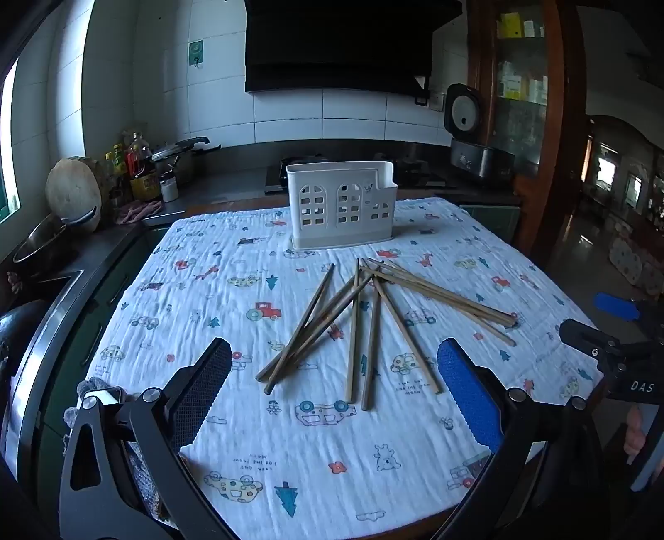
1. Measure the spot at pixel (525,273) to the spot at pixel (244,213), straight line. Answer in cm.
65.1 centimetres
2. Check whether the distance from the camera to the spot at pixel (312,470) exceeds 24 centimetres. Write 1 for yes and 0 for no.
0
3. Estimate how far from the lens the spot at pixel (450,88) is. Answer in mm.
934 millimetres
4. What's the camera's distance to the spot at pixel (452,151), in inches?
42.0 inches
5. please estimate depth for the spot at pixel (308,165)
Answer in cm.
43.2 centimetres
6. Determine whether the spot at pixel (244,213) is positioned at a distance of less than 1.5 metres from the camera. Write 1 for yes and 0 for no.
1
